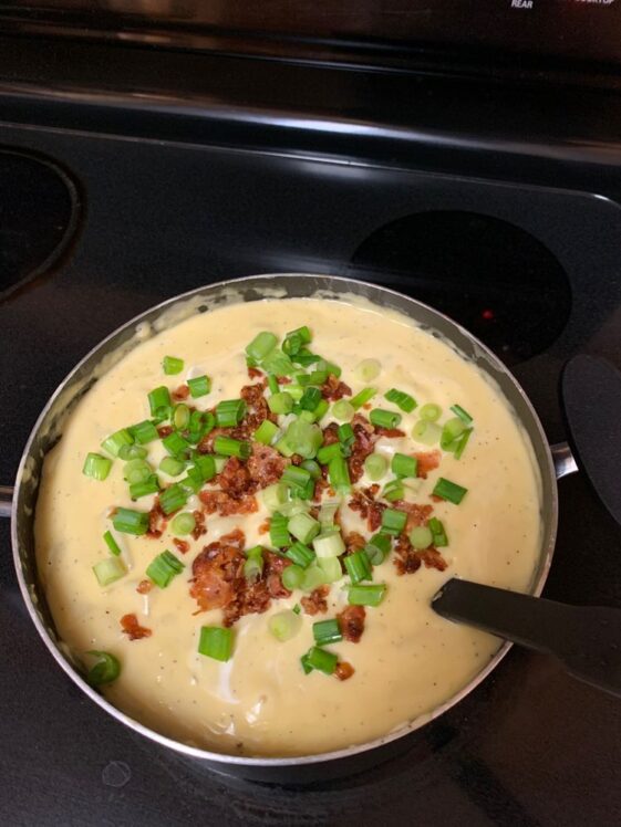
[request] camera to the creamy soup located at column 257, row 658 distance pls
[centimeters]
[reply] 64.2
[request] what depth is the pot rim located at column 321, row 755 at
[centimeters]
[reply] 57.1
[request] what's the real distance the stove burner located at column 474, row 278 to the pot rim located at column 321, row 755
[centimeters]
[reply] 35.9
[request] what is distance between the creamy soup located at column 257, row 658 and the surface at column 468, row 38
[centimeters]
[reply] 41.4
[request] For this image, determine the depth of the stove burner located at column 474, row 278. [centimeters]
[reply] 80.1
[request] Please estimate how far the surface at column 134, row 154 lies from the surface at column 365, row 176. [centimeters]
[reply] 16.8
